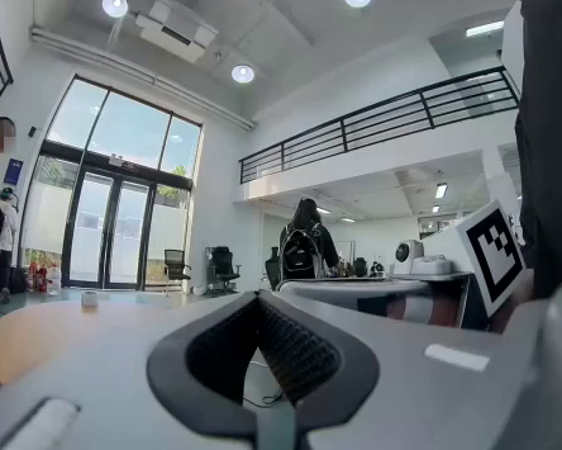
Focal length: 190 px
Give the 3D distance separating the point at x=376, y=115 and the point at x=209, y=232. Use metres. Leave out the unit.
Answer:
4.22
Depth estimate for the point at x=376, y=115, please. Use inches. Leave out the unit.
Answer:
112
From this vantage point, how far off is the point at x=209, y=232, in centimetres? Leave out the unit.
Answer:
437
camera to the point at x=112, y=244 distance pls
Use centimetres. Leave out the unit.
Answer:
292
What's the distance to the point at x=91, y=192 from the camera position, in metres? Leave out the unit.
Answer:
2.58
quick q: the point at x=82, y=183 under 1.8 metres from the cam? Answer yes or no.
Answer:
No
